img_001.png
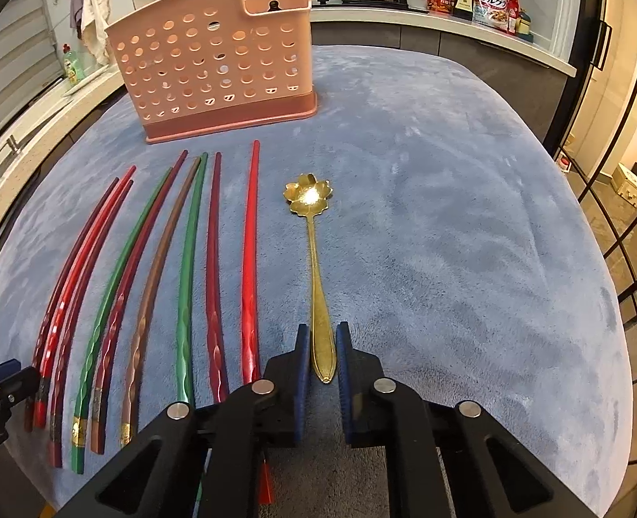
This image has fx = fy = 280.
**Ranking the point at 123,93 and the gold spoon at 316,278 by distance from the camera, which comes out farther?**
point at 123,93

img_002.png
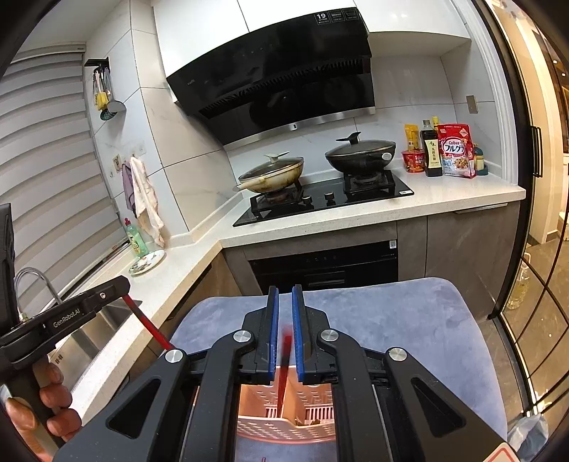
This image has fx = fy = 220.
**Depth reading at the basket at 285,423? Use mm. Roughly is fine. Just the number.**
157

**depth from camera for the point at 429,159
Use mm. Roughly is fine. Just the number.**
768

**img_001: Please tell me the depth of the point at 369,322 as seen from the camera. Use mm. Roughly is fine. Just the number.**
117

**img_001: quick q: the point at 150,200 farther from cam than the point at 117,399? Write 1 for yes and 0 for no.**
1

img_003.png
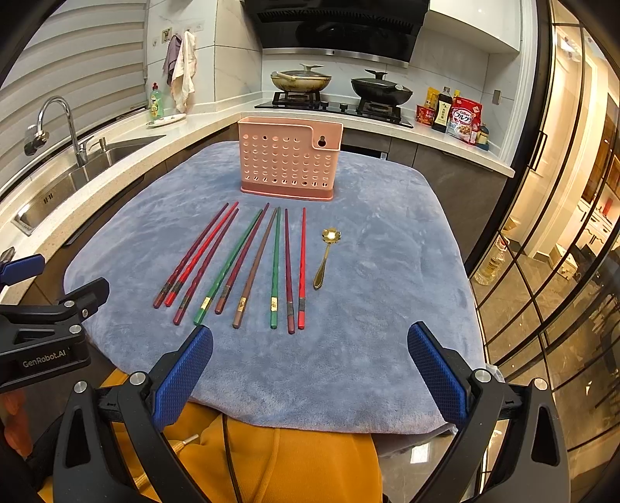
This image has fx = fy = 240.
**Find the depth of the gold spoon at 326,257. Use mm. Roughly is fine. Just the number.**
334

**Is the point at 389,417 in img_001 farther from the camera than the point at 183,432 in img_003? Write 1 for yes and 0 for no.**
0

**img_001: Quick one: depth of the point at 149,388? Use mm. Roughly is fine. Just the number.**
102

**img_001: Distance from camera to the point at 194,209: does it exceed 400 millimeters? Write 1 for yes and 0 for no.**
0

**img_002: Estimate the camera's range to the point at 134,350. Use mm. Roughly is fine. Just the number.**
396

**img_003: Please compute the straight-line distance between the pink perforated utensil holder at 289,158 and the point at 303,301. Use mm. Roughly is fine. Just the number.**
250

